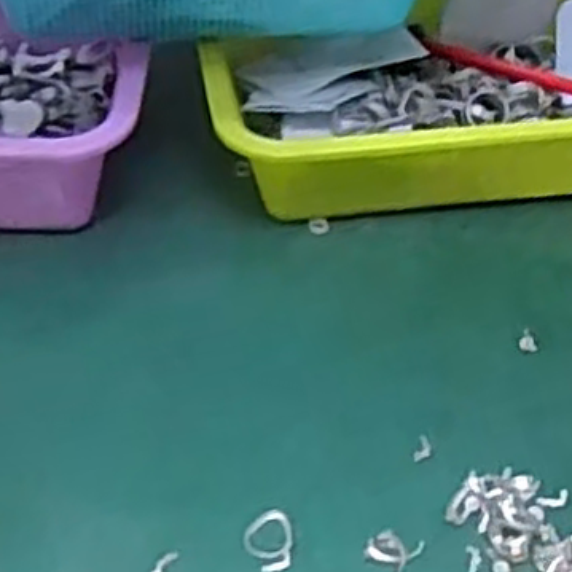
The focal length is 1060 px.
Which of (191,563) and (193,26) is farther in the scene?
(193,26)

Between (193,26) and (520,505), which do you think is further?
(193,26)

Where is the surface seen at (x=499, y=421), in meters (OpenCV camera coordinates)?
(0.100, 0.063, 0.493)

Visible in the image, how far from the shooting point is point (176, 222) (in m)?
0.586

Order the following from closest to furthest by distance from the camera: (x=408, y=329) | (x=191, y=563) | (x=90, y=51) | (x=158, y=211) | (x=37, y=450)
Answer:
1. (x=191, y=563)
2. (x=37, y=450)
3. (x=408, y=329)
4. (x=158, y=211)
5. (x=90, y=51)

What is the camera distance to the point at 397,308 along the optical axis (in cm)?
54.4

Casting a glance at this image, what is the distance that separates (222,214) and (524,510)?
236 mm

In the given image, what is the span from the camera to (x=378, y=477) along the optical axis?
0.467 metres

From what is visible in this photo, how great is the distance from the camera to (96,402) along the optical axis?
1.640ft

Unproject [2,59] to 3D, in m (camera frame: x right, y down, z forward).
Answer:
(-0.175, -0.140, 0.660)

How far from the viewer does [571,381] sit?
51.2cm

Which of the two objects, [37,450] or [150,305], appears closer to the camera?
[37,450]

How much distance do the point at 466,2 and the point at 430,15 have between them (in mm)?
23

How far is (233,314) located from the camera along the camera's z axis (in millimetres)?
536

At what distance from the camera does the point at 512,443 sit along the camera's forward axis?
1.587 ft

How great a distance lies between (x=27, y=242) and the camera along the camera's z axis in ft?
1.894

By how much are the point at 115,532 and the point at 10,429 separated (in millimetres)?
79

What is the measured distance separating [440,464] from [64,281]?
222 mm

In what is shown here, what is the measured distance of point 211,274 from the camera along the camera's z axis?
0.558 m

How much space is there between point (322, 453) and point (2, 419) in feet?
0.491

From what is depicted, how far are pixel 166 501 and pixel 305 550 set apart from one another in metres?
0.065

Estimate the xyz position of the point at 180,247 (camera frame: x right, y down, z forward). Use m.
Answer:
(-0.057, -0.021, 0.573)

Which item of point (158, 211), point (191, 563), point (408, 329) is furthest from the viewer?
point (158, 211)
